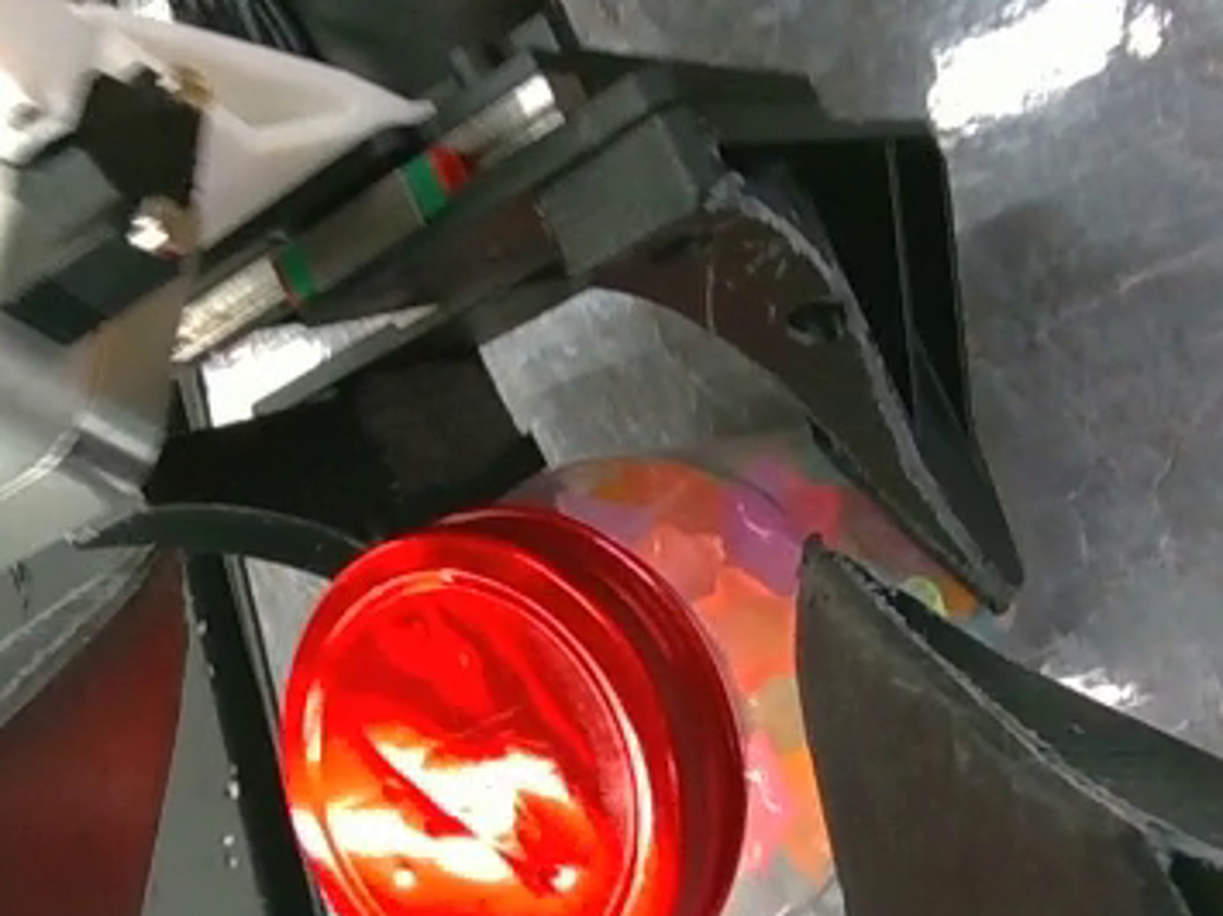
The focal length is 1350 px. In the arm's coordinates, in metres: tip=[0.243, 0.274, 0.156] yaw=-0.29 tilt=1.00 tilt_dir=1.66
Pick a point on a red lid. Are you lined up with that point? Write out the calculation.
Red lid: at (508, 714)
Going straight down, the gripper lands at: (537, 585)
Gap right in the picture: about -0.005 m
Gap up in the picture: about -0.016 m
Picture right, in the arm's axes = (cos(yaw), sin(yaw)) = (cos(-0.29), sin(-0.29)) = (0.958, -0.286)
Picture up, in the arm's axes = (-sin(yaw), cos(yaw)) = (0.286, 0.958)
Move = gap right * picture right + gap up * picture up = -0.005 * (0.958, -0.286) + (-0.016) * (0.286, 0.958) = (-0.009, -0.014) m
New position = tip + move = (0.243, 0.274) + (-0.009, -0.014) = (0.234, 0.260) m
Distance to move = sqrt((-0.009)^2 + (-0.014)^2) = 0.017 m
Lined up (within 0.02 m)? 0.017 < 0.02, so yes
